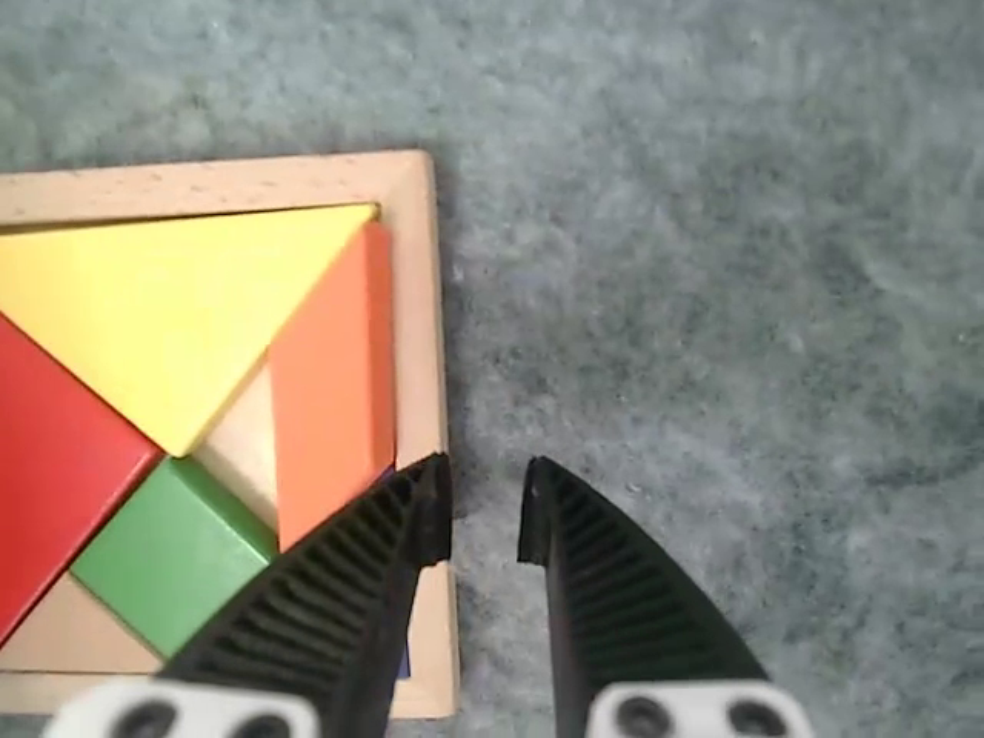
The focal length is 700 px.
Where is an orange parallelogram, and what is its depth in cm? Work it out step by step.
Pixel: (331, 386)
Endpoints: (271, 385), (394, 382)
Size in the image = √((394 − 271)² + (385 − 382)²) = 123 px
Physical size ≈ 2.6 cm
Depth = focal length × physical size ÷ size in the image = 700 × 2.6 ÷ 123 = 14.8 cm
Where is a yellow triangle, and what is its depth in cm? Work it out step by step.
Pixel: (171, 300)
Endpoints: (184, 219), (200, 437)
Size in the image = √((200 − 184)² + (437 − 219)²) = 219 px
Physical size ≈ 4.7 cm
Depth = focal length × physical size ÷ size in the image = 700 × 4.7 ÷ 219 = 15.0 cm
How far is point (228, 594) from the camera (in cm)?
15.4
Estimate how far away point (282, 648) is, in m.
0.08
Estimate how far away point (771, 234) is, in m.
0.14
